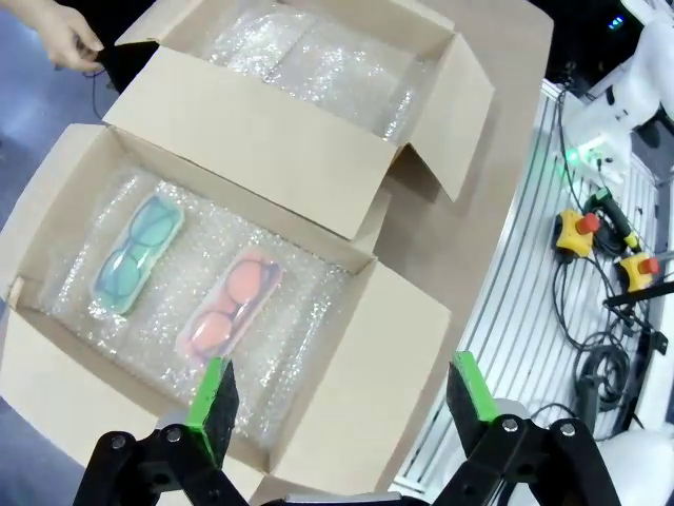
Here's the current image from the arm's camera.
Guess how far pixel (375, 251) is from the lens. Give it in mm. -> Around 497 millimeters.
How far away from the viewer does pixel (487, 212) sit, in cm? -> Somewhere near 53.8 centimeters.
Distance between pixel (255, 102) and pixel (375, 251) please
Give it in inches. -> approx 9.4 inches
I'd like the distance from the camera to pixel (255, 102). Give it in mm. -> 412 millimeters, roughly.
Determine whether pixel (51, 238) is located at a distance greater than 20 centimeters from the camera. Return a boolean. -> true
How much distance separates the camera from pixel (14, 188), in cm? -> Roughly 125.6 centimeters.
